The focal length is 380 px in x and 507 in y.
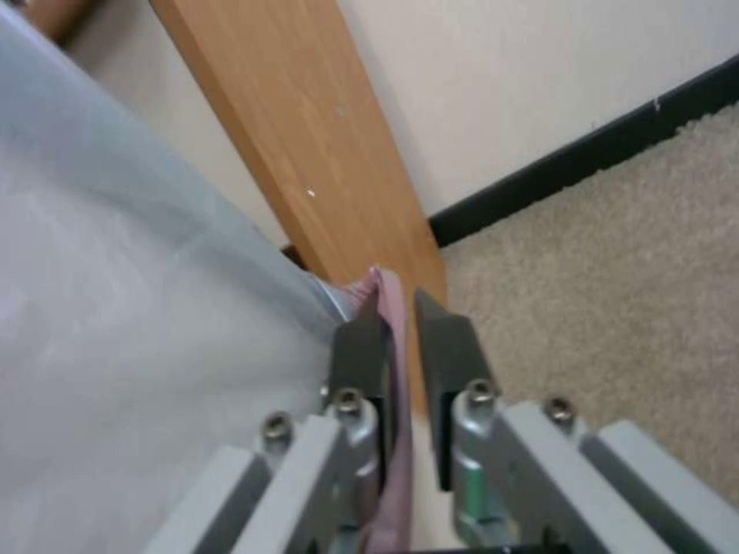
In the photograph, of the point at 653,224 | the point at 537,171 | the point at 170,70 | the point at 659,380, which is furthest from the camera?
the point at 537,171

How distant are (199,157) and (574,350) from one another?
16.63 inches

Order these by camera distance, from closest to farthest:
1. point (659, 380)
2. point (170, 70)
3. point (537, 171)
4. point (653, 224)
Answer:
1. point (170, 70)
2. point (659, 380)
3. point (653, 224)
4. point (537, 171)

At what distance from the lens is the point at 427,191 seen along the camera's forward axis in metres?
0.68

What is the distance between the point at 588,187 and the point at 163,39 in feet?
1.95

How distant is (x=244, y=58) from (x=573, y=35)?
1.645ft

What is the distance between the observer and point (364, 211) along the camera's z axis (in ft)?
1.29

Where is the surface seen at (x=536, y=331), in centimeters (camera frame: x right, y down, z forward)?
(21.4, 5.3, 48.2)

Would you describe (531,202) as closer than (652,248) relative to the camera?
No

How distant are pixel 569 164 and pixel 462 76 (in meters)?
0.21

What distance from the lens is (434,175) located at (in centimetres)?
65.6

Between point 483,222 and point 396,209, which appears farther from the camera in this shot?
point 483,222

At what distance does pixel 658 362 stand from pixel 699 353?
0.03m

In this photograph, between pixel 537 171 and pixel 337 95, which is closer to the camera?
pixel 337 95

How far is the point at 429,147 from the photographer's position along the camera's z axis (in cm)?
63.6

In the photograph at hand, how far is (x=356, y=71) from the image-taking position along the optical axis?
0.50 m

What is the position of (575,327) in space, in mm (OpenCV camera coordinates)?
(250, 47, 458)

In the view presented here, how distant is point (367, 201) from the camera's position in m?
0.41

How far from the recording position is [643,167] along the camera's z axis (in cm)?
55.5

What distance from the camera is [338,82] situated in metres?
0.42

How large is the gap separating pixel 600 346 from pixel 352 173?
1.039 ft

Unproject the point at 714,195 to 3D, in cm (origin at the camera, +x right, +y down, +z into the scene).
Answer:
(43.3, -7.6, 46.8)

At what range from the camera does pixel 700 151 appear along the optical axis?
52.0 centimetres
